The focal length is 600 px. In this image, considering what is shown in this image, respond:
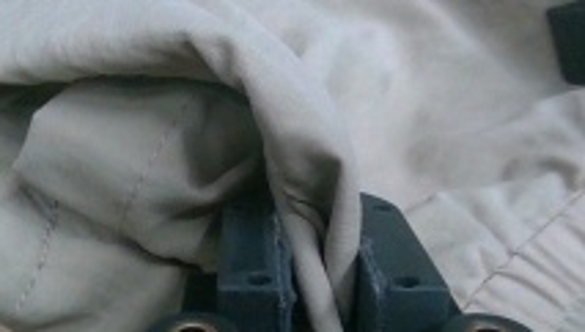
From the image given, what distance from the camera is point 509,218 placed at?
0.153 m

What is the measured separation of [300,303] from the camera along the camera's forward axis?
0.298 feet

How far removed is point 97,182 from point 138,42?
0.023m

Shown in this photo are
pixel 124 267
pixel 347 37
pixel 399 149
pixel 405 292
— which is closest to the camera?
pixel 405 292

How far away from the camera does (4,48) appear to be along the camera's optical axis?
0.310 feet

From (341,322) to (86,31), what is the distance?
0.196ft

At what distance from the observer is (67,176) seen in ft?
0.308

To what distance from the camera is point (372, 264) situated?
0.278 ft

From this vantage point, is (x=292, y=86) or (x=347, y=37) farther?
(x=347, y=37)

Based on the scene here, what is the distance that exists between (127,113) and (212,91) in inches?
0.57

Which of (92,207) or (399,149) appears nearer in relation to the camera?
(92,207)

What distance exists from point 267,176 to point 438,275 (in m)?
0.031

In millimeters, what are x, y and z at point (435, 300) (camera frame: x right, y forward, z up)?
(19, 78, -18)

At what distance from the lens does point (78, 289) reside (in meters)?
0.095

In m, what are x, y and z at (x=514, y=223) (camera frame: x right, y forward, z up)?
(0.055, 0.151, -0.015)

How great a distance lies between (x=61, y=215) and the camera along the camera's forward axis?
98mm

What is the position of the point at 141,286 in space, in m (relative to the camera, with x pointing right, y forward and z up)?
(-0.026, 0.101, -0.021)

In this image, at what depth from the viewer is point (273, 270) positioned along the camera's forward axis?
0.266 ft

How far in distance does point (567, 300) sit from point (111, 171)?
3.99 inches

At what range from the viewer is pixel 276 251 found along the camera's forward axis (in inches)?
3.40

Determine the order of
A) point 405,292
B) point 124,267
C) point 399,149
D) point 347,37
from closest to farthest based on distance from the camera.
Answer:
point 405,292 → point 124,267 → point 399,149 → point 347,37

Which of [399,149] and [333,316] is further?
[399,149]
